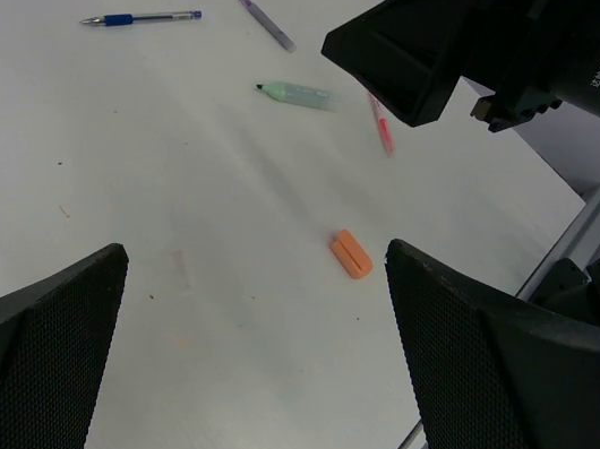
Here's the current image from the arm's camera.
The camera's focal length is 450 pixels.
Which side of the mint green tube is the blue pen at (117, 19) not on, left or right?
=> right
If the image is given a quarter turn counterclockwise, would the blue pen at (117, 19) end up above or below the mint green tube?
=> below
